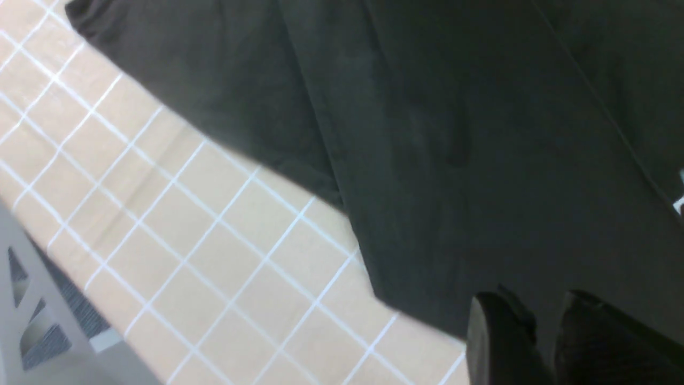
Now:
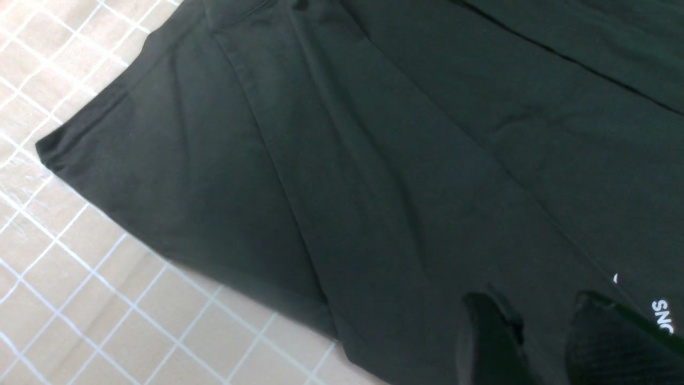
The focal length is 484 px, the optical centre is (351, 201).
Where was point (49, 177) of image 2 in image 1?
[81, 44]
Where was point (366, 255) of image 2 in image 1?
[415, 139]
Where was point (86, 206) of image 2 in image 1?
[121, 76]
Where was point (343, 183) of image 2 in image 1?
[393, 59]
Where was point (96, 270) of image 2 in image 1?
[134, 143]
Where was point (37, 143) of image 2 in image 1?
[67, 6]
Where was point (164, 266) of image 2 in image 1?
[203, 142]
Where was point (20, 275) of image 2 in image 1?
[59, 145]
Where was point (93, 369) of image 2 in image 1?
[135, 240]
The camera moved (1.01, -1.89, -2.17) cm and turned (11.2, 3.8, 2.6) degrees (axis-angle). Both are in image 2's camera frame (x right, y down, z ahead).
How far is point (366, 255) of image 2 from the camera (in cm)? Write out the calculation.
In image 1: (415, 139)
Lens distortion: small
With the camera's turn undone = (415, 139) rotated by (-11.2, -3.8, -2.6) degrees = (381, 232)
Parallax in y = 232 - 255 = -23 px
Pixels from centre = 232 - 201 = 31 px
Depth = (focal length * move down - pixels from centre * move ahead) / parallax = (484 * (-1.89) - 31 * (-2.17)) / (-23) = (-914.76 - (-67.27)) / (-23) = -847.49 / (-23) = 36.8 cm
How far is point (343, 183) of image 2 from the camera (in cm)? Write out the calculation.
In image 1: (393, 59)
Lens distortion: small
With the camera's turn undone = (393, 59) rotated by (-11.2, -3.8, -2.6) degrees = (356, 157)
Parallax in y = 157 - 183 = -26 px
Pixels from centre = 157 - 201 = -44 px
Depth = (focal length * move down - pixels from centre * move ahead) / parallax = (484 * (-1.89) - (-44) * (-2.17)) / (-26) = (-914.76 - 95.48) / (-26) = -1010.24 / (-26) = 38.9 cm
